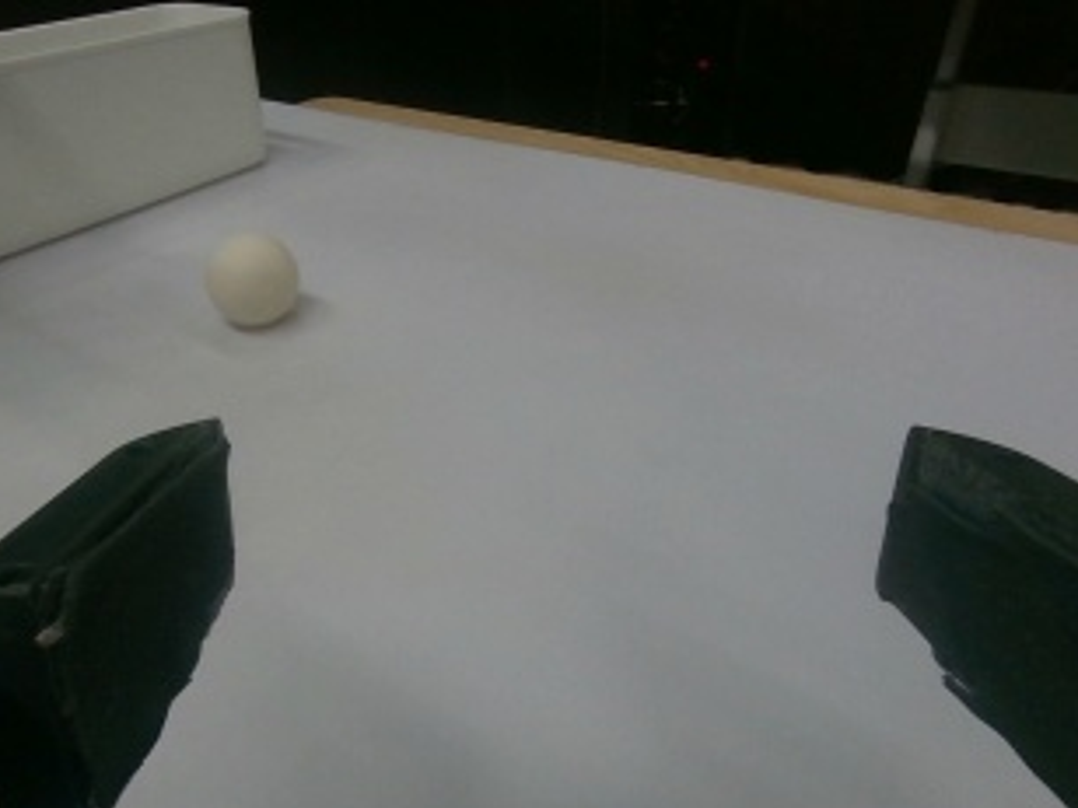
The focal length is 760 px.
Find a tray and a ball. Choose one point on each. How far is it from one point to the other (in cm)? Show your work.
Tray: at (1, 141), depth: about 38.5 cm
Ball: at (257, 278), depth: about 31.7 cm
Offset in the image plane: about 17.2 cm
Depth offset = 38.5 - 31.7 = 6.8 cm
Straight-line distance = sqrt(offset in the image plane^2 + depth offset^2) = sqrt(17.2^2 + 6.8^2) = 18.5 cm
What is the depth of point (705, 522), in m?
0.23
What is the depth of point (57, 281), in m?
0.39
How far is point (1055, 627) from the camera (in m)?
0.07
